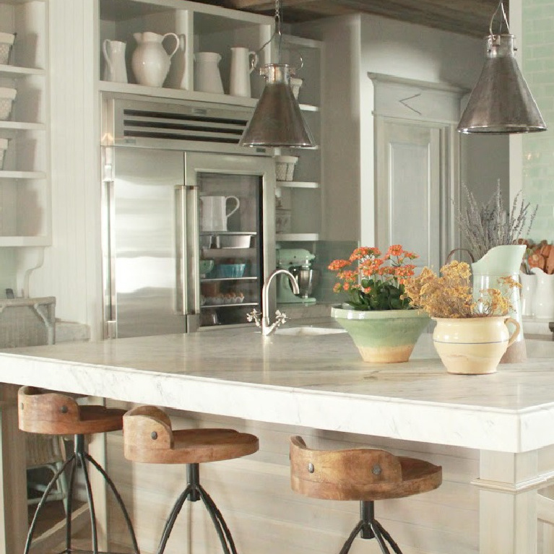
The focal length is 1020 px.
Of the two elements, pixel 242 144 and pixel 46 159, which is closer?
pixel 242 144

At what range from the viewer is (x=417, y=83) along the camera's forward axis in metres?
6.94

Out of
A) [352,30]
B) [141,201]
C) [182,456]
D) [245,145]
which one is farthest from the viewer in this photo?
[352,30]

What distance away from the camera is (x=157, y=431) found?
288 centimetres

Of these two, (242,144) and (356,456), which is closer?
(356,456)

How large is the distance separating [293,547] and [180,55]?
310 centimetres

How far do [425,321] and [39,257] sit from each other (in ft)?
9.39

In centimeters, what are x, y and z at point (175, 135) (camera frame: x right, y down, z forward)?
(-54, -75, 539)

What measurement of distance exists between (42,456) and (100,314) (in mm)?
785

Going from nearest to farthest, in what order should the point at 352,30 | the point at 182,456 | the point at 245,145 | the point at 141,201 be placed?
1. the point at 182,456
2. the point at 245,145
3. the point at 141,201
4. the point at 352,30

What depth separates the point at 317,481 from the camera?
2.51m

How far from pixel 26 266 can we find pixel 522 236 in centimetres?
268

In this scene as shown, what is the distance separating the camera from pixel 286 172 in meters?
6.24

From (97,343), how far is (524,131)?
1716mm

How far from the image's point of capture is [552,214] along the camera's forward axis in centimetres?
532

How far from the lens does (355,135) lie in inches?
252

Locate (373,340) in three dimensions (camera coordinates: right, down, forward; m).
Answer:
(0.30, 0.19, 3.10)

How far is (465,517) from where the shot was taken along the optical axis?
2.81 metres

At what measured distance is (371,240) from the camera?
6523 mm

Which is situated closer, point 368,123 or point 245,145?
point 245,145

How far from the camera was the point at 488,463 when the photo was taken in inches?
92.8

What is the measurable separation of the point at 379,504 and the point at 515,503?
2.49ft

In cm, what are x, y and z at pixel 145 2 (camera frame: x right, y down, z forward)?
(-68, -142, 527)
